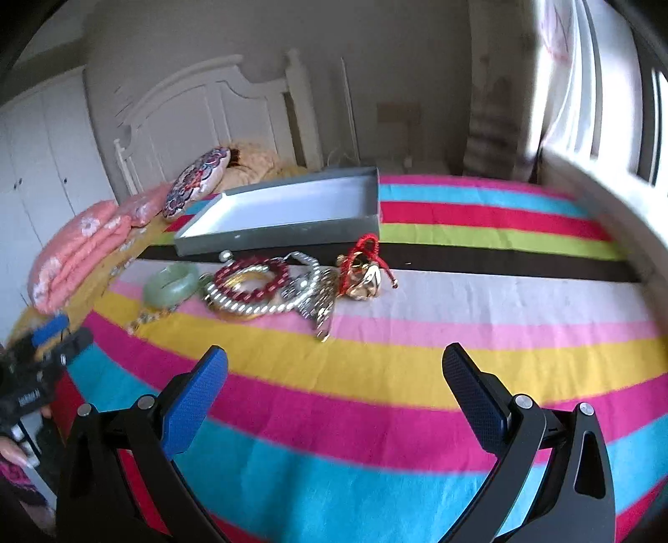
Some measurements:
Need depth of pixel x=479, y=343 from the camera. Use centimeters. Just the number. 16
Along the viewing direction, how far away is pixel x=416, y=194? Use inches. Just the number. 14
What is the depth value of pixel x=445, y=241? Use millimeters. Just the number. 260
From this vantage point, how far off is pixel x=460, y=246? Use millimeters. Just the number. 251
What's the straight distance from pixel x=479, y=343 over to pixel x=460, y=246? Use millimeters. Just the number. 123
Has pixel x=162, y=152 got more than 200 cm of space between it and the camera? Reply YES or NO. NO
